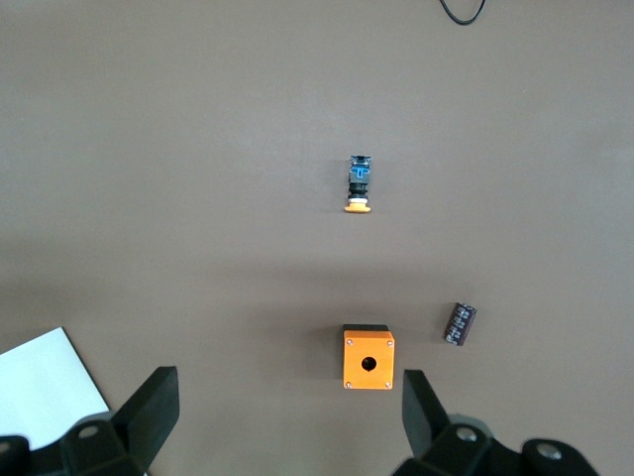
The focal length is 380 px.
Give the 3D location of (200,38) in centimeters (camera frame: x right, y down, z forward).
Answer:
(-17.8, -30.2, 57.1)

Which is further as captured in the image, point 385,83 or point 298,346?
point 298,346

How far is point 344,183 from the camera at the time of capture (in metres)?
0.59

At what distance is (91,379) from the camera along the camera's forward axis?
63.2 cm

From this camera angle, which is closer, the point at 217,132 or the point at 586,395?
the point at 217,132

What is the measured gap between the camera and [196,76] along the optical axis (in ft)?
1.89

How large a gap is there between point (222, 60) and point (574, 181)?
56.9 cm

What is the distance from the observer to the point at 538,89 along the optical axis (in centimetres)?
57.4

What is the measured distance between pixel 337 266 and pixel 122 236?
344mm

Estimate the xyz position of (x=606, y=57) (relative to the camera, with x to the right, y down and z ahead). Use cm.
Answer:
(42.9, -27.2, 56.7)

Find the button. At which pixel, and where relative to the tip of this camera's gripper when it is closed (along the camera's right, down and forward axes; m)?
(360, 189), offset (0.070, -0.132, 0.395)

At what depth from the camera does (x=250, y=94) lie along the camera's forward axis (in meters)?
0.58

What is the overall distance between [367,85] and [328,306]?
1.136 ft

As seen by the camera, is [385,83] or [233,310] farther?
[233,310]

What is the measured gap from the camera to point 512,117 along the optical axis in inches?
22.78

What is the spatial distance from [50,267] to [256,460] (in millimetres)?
466

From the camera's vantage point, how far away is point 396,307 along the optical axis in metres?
0.61

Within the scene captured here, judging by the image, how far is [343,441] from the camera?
63.9cm
